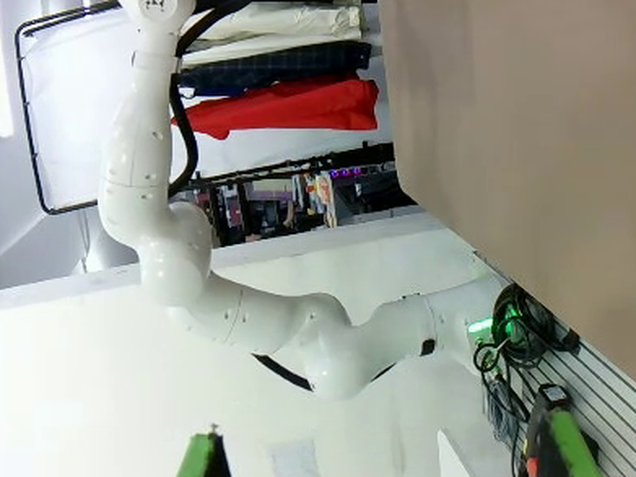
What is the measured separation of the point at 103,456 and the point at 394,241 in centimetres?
147.2

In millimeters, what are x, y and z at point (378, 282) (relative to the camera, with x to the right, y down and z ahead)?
(228, 168, 2225)

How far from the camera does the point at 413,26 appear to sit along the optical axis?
0.882 m

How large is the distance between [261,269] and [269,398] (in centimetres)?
52.6

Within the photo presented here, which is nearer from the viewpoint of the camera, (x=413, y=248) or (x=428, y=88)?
(x=428, y=88)

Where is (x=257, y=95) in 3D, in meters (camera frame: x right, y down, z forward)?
(-0.222, -0.511, 2.054)

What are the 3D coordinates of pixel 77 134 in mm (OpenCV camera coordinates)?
(-1187, -506, 2681)

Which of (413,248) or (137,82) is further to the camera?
(413,248)

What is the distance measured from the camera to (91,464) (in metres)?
2.187

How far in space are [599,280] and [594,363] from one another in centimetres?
34.1

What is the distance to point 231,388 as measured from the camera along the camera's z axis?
2.218 meters

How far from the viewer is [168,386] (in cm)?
217.2

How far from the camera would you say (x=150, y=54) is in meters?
0.757

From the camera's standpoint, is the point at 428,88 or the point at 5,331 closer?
the point at 428,88

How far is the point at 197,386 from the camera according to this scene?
2193mm

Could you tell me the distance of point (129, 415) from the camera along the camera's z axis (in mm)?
2169

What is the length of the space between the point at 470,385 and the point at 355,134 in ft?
4.342

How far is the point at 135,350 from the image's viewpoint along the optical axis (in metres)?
2.121

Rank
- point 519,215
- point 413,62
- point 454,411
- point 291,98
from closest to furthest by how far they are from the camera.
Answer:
point 519,215 < point 413,62 < point 291,98 < point 454,411

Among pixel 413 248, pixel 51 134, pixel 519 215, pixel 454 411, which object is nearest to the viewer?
pixel 519 215

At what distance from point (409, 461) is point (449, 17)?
2.161 m

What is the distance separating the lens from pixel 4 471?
2.143 m

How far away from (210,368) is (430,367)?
0.894 metres
